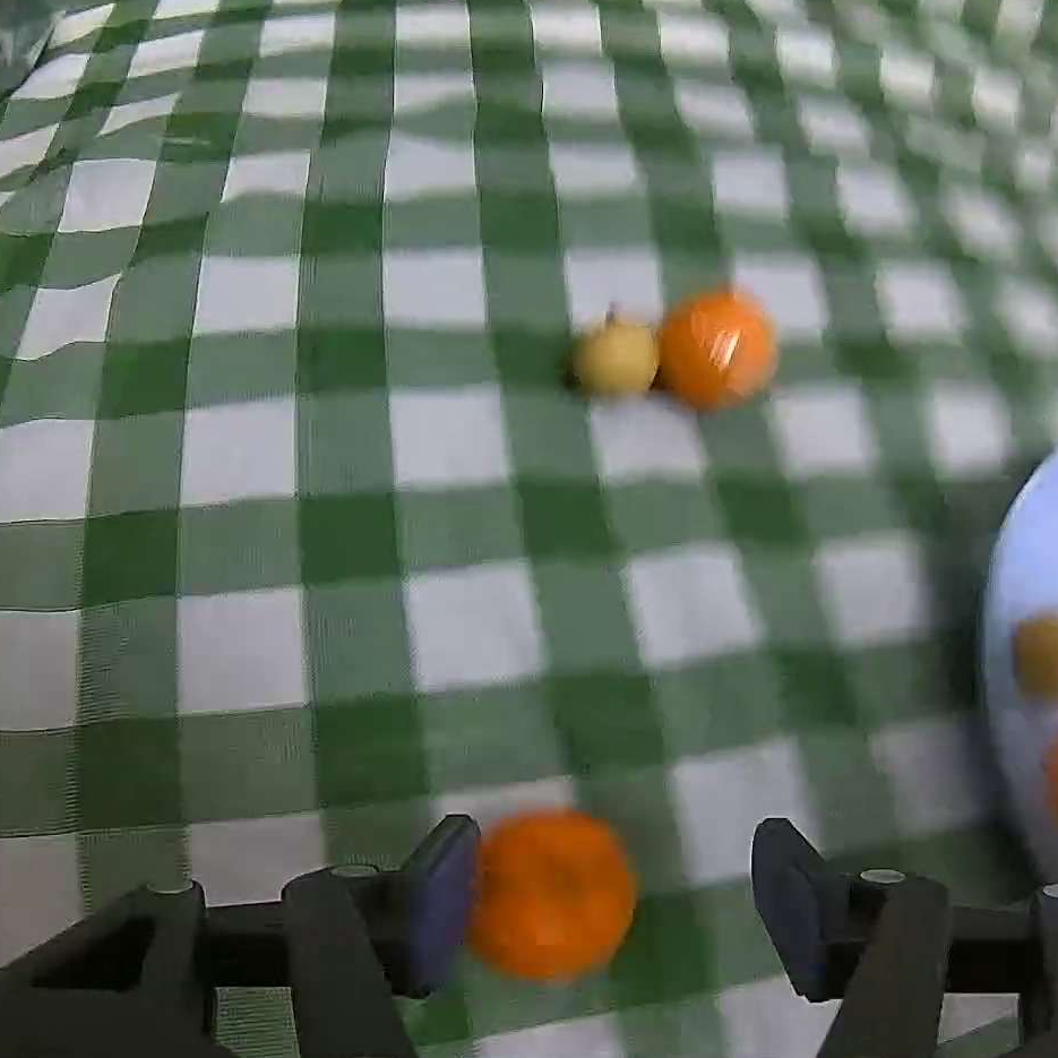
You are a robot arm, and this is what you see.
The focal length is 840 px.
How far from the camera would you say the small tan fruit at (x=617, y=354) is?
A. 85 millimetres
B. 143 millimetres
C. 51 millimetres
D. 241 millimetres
D.
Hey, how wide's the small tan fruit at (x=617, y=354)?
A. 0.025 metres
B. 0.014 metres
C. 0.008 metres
A.
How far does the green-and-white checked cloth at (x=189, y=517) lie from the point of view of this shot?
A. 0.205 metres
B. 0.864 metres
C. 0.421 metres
A.
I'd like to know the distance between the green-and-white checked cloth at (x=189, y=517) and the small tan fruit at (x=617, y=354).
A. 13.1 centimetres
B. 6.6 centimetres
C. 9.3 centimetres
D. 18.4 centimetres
A.
